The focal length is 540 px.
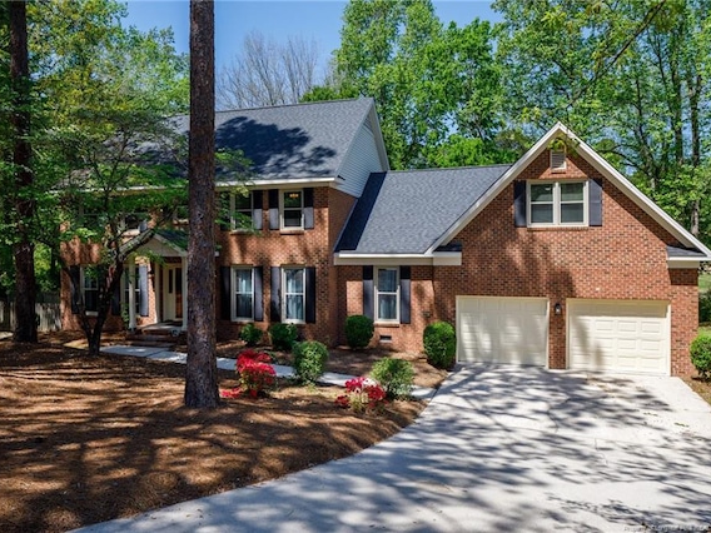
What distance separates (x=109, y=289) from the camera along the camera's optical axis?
14430 millimetres

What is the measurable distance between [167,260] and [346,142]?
782 centimetres

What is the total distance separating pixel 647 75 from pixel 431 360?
21.3 m

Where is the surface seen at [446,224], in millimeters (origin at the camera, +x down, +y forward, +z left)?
(-1405, 17962, -3043)

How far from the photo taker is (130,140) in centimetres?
1505

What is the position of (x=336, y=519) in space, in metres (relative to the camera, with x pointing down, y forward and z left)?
(2.77, 5.86, 0.21)

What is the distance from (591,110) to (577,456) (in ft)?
72.9

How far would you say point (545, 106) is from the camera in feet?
101

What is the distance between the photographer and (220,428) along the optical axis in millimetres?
8302

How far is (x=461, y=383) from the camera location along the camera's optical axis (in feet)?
45.4

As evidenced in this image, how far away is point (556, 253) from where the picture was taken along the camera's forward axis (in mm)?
15338

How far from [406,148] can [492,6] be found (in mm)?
9556

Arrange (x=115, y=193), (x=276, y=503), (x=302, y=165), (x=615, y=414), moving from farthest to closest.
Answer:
1. (x=302, y=165)
2. (x=115, y=193)
3. (x=615, y=414)
4. (x=276, y=503)

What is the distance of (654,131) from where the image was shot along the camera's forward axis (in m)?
25.3

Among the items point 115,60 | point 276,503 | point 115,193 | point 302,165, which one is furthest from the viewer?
point 115,60

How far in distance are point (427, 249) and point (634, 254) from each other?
18.8ft

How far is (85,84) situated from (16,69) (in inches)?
456

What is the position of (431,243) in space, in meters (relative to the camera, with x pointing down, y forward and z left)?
(-0.74, 17.07, -2.41)

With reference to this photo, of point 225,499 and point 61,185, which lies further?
point 61,185

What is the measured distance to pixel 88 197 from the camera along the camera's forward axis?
14126 mm

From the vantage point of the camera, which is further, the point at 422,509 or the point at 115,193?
the point at 115,193

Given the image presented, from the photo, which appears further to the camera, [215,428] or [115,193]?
[115,193]

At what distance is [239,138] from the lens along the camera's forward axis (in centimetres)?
2092
